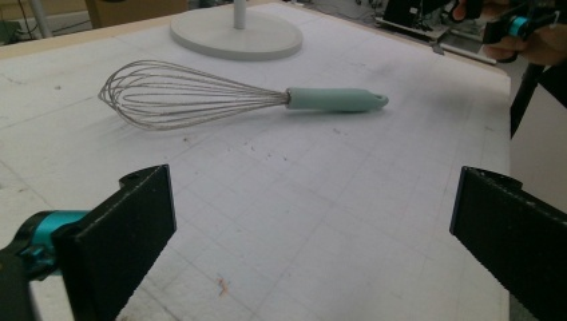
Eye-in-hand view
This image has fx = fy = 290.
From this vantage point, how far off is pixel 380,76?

0.422m

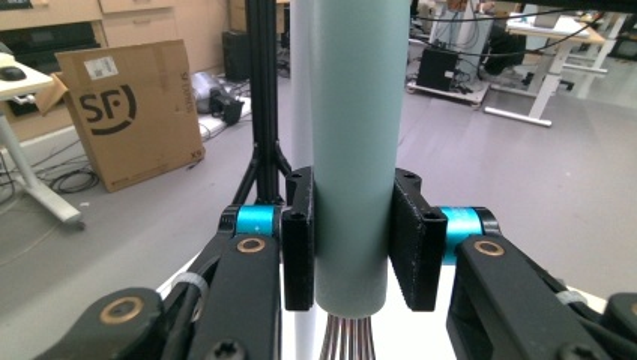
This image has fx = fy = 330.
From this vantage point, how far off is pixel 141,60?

1.431m

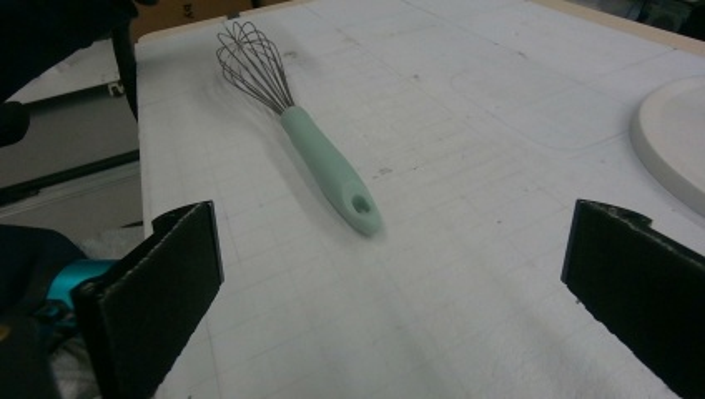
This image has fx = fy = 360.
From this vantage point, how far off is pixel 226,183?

0.262m

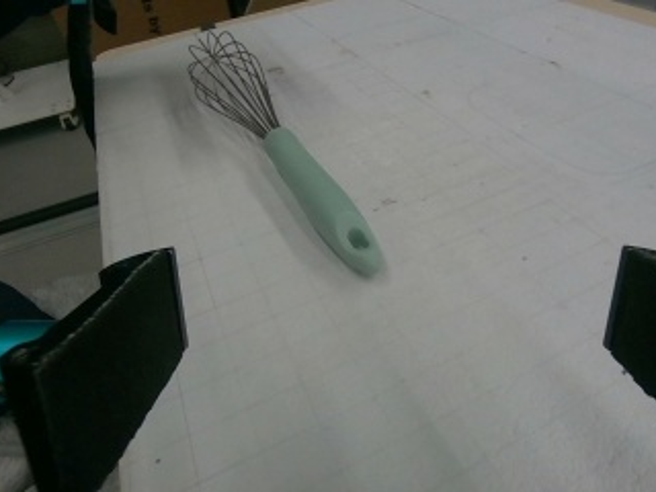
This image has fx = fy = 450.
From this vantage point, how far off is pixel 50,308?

0.382m

